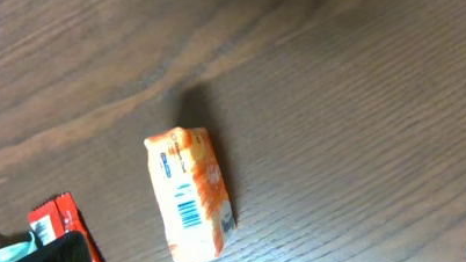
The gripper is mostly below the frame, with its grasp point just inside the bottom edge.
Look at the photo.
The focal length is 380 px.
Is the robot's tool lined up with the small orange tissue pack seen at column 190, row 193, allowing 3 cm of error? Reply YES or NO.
NO
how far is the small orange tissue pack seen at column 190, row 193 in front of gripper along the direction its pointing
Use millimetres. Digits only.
97
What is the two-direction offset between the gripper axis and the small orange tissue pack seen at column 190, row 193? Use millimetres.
44 left, 49 down
